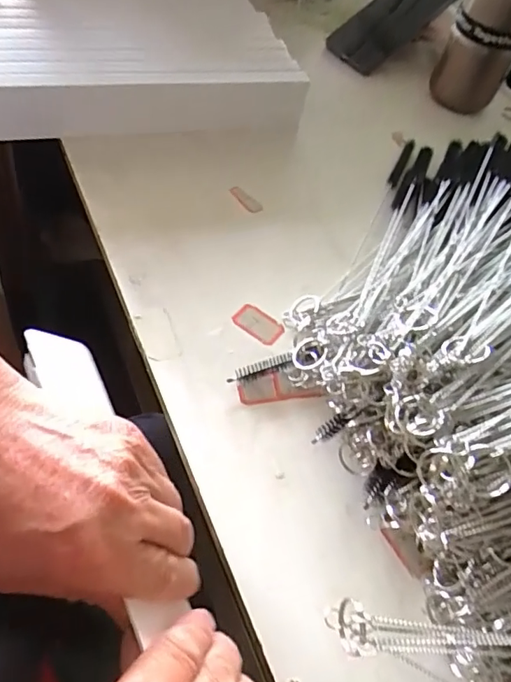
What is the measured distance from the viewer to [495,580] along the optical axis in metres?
0.261

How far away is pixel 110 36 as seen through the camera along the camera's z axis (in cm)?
73.2

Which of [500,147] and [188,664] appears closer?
[188,664]

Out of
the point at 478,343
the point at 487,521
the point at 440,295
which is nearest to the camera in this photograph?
the point at 487,521

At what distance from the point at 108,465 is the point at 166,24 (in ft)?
2.224

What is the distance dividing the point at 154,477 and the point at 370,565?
0.141 meters

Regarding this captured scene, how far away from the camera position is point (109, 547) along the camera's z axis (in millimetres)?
211

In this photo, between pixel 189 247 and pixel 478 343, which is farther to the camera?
pixel 189 247

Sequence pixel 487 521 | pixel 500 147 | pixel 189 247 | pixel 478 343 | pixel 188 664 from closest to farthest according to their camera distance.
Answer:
1. pixel 188 664
2. pixel 487 521
3. pixel 478 343
4. pixel 189 247
5. pixel 500 147

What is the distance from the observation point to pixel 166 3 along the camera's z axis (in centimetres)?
66.1

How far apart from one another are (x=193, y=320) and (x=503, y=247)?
0.738 ft

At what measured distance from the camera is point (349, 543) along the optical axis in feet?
1.028

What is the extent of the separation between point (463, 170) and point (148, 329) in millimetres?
299

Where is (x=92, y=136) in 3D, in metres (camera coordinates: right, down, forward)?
(-0.146, -0.183, 0.465)

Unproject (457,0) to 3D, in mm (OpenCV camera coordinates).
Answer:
(219, -370, 568)

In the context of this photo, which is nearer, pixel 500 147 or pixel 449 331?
pixel 449 331

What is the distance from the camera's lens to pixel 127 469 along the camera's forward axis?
23.4cm

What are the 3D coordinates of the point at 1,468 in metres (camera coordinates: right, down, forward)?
(-0.105, 0.052, 0.215)

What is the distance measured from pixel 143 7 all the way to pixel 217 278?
1.579ft

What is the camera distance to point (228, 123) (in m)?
0.494

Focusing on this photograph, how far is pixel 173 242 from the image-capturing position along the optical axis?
16.74 inches

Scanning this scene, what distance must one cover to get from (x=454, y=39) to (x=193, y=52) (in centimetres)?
37.3

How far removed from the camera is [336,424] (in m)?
0.331
